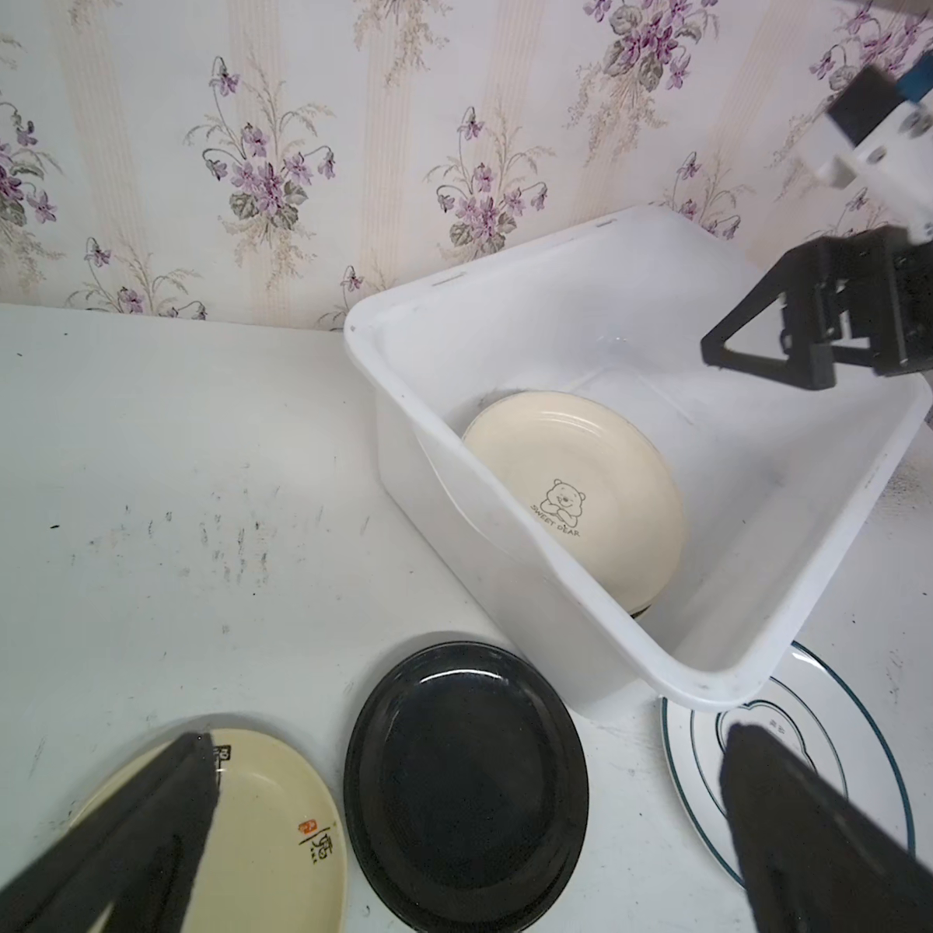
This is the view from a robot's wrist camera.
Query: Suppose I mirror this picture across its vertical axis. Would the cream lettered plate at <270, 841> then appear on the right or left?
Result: right
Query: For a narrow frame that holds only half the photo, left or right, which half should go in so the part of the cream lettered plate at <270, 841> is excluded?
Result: right
